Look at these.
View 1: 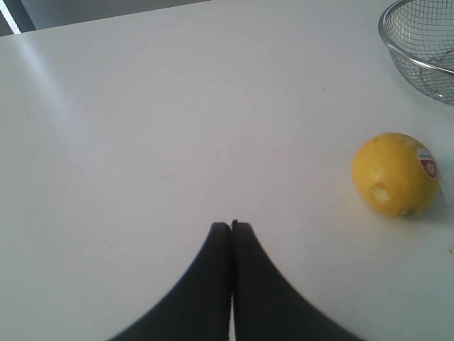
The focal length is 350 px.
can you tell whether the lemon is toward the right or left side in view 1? Right.
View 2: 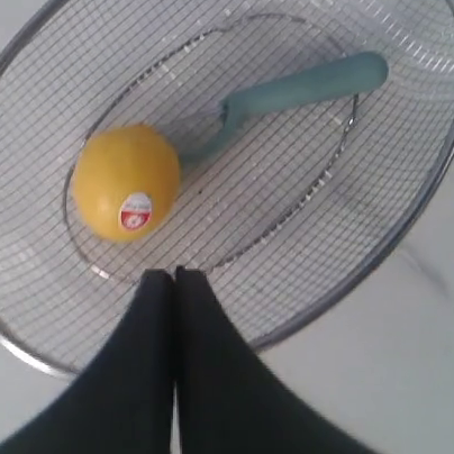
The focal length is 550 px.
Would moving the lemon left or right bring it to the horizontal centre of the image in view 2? Right.
